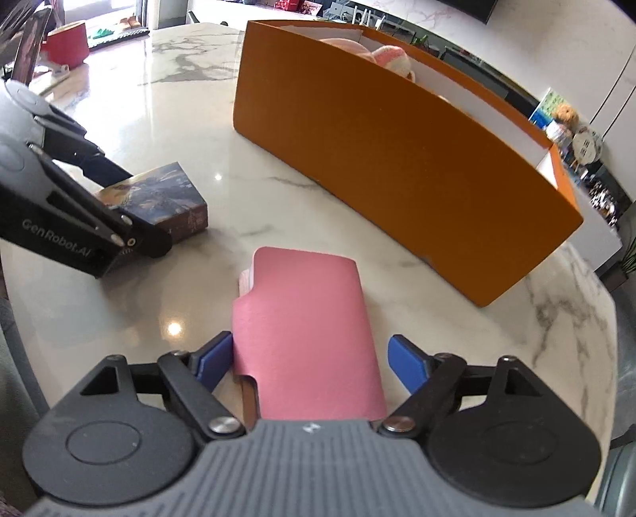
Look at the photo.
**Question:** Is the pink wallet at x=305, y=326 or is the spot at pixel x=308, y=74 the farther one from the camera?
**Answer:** The spot at pixel x=308, y=74.

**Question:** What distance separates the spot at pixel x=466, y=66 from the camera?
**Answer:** 123.4 cm or so.

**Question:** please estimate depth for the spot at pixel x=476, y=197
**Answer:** 16.9 cm, roughly.

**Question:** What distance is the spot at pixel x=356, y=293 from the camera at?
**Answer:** I'd estimate 15.3 cm.

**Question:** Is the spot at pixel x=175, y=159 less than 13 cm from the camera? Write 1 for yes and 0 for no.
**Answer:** 0

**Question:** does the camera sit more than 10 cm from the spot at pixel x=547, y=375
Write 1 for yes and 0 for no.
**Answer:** 1

